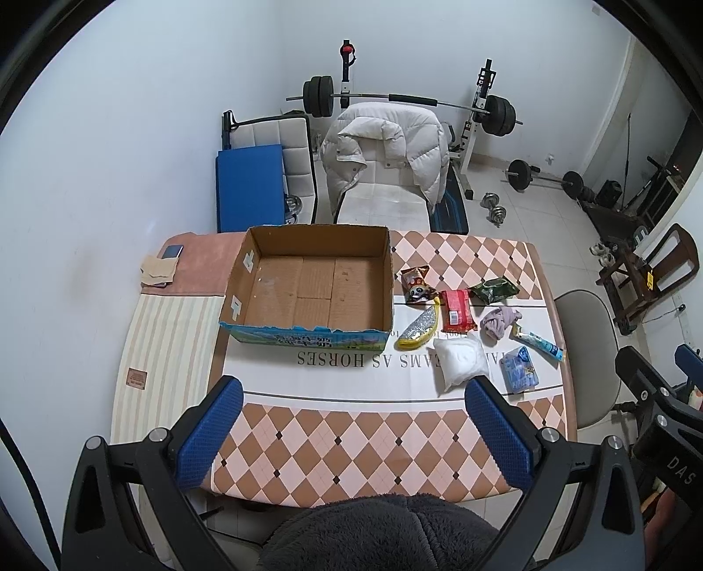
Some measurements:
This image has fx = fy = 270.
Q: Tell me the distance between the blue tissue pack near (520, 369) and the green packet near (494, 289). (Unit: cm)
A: My estimate is 20.6 centimeters.
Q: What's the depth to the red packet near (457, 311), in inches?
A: 22.9 inches from the camera.
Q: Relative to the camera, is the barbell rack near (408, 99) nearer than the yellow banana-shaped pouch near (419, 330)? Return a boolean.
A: false
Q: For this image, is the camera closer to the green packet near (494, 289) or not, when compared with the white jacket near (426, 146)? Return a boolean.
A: true
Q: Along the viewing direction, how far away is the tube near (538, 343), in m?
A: The camera is 0.545 meters from the tube near (538, 343).
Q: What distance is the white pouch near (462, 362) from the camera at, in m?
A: It's roughly 0.496 meters from the lens.
